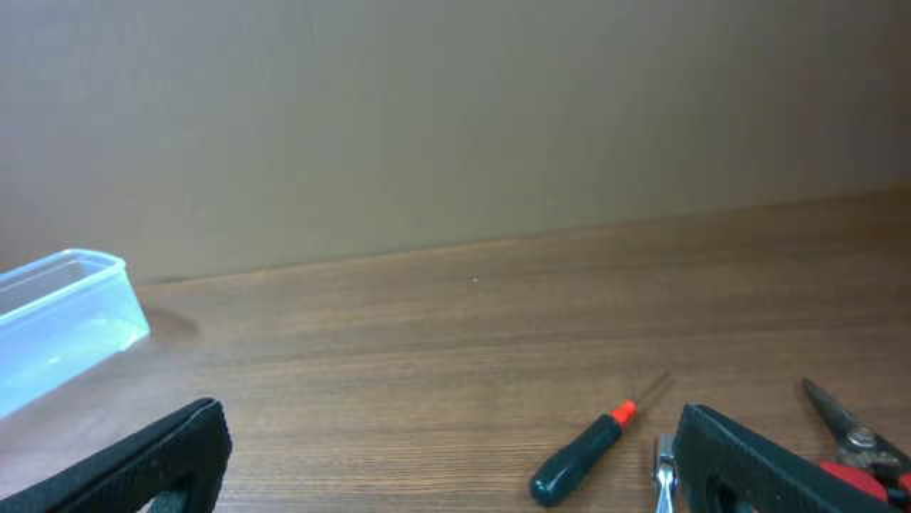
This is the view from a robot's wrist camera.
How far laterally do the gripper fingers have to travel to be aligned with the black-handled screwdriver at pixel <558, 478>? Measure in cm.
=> My estimate is 6.3 cm right.
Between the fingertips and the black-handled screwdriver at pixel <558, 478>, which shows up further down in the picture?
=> The black-handled screwdriver at pixel <558, 478> is further down in the picture.
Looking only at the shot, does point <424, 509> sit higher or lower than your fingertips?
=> In the shot, point <424, 509> appears lower than the fingertips.
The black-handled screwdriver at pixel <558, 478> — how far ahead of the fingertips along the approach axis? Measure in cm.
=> The black-handled screwdriver at pixel <558, 478>: 12.1 cm.
